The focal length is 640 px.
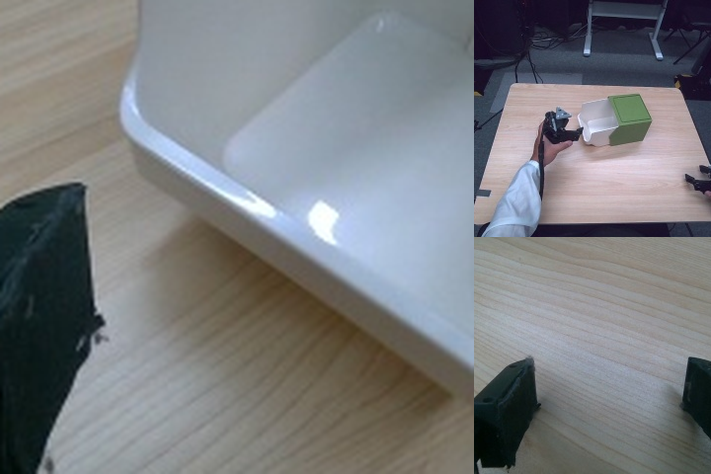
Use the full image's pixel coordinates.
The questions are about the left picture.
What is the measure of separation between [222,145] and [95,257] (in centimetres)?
6.0

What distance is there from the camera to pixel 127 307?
7.90 inches

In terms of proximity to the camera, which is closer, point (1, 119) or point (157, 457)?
point (157, 457)

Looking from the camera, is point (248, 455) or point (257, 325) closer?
point (248, 455)

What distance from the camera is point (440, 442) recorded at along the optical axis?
179mm

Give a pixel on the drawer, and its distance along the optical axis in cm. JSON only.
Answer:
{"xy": [392, 172], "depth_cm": 22.8}

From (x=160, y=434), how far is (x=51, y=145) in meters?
0.117

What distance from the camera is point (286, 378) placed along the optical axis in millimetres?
189

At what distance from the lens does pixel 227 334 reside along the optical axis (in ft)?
0.645

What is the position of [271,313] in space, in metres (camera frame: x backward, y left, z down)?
(-0.201, -0.011, 0.024)

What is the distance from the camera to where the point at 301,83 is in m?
0.249

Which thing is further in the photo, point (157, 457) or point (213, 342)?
point (213, 342)

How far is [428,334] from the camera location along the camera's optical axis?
14.5 cm

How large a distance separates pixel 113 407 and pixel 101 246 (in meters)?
0.056

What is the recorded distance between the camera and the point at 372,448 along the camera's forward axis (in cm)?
17.8

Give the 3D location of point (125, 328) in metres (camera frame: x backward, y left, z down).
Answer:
(-0.196, 0.034, 0.028)

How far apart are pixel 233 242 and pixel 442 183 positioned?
78 mm

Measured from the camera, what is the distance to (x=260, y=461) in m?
0.175
